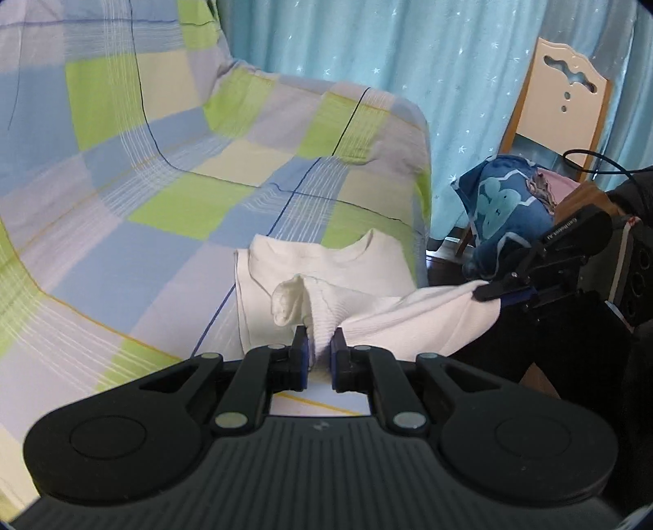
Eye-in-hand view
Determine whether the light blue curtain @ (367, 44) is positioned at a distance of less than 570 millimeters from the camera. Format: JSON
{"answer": false}
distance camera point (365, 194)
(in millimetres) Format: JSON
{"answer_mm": 586}
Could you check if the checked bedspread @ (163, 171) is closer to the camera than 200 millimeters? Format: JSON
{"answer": false}
